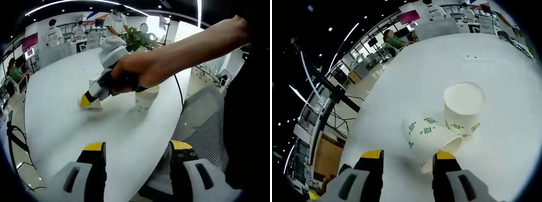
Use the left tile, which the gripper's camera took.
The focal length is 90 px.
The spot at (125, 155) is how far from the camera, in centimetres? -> Approximately 20.7 cm.
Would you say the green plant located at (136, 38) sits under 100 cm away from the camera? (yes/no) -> Yes.
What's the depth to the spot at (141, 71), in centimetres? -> Approximately 16.1 cm.
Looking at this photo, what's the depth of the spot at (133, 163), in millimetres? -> Approximately 194 mm.
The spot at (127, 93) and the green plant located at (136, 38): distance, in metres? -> Approximately 0.613 m.
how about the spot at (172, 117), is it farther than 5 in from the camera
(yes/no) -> Yes.
